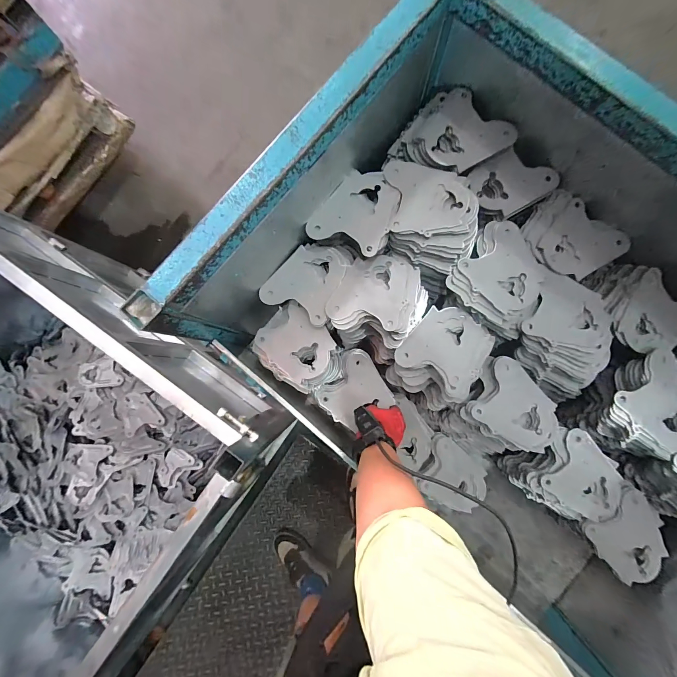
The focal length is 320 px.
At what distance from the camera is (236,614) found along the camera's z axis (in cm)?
118.2

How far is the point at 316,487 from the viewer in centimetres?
111.9

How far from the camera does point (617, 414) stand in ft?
1.894

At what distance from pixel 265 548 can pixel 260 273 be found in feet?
3.431

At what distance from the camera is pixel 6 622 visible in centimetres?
133.8

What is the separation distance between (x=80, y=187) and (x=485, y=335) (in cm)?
204.9

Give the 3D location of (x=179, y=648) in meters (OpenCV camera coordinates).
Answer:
(-0.587, 1.146, 1.174)

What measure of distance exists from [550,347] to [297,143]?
0.542 metres

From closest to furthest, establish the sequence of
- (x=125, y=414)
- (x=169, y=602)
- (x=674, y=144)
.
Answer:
(x=674, y=144)
(x=125, y=414)
(x=169, y=602)

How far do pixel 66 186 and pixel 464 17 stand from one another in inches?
74.00

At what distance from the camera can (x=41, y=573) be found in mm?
1308

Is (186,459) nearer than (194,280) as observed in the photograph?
No

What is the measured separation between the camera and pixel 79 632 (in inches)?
49.26

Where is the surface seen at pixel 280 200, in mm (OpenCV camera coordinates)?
(-83, -197, 454)

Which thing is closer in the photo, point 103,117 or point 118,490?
point 118,490

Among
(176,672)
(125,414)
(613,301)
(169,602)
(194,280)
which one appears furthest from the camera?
(169,602)

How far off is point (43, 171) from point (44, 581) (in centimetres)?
175.9

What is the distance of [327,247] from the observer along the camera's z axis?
624mm

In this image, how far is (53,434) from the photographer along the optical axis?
1165mm

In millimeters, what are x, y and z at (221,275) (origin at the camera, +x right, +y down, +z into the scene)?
(-170, -92, 462)

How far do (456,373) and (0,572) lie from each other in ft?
6.594

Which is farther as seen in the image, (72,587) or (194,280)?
(72,587)

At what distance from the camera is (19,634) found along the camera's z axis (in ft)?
4.397
